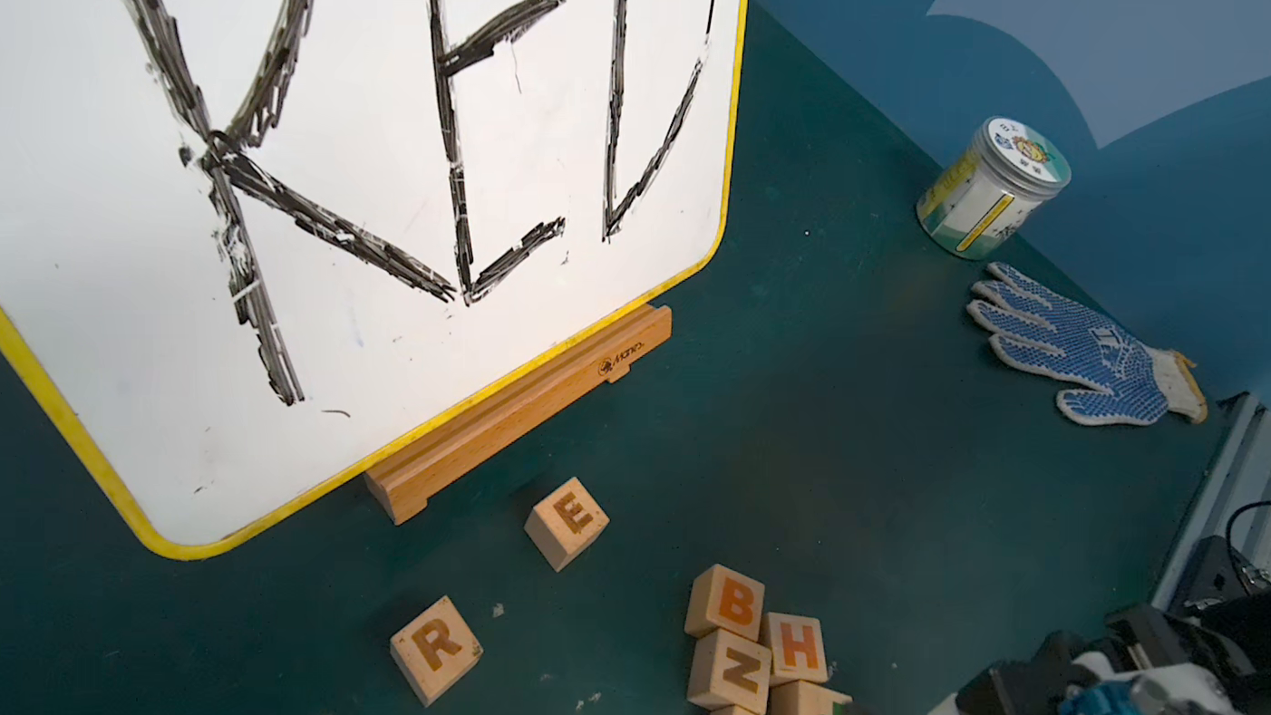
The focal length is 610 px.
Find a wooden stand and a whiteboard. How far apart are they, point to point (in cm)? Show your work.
Wooden stand: pixel (447, 454), depth ≈ 27.6 cm
Whiteboard: pixel (278, 76), depth ≈ 18.9 cm
Difference in the image plane ≈ 12.6 cm
Depth difference = 27.6 - 18.9 = 8.7 cm
Total distance = √(difference in the image plane² + depth difference²) = √(12.6² + 8.7²) = 15.3 cm
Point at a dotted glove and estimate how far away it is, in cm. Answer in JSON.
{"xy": [1052, 337], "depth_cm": 51.9}
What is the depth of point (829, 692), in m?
0.30
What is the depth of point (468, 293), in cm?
27.0
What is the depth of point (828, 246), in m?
0.51
